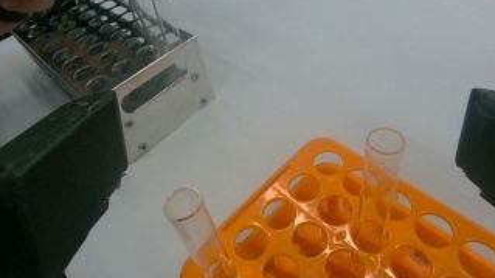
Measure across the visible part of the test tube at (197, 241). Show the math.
Physical size: about 1.3 cm
Endpoints: (186, 246), (216, 233)
Size in the image = sqrt((216 - 186)^2 + (246 - 233)^2) = 33 px
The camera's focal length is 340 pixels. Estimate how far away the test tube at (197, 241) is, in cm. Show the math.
Distance from the camera = focal length * physical size / size in the image = 340 * 1.3 / 33 = 13.4 cm
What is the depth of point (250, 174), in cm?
26.8
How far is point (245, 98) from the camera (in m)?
0.330
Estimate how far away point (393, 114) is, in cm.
28.9
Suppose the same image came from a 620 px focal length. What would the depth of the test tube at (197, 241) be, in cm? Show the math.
Distance from the camera = focal length * physical size / size in the image = 620 * 1.3 / 33 = 24.4 cm
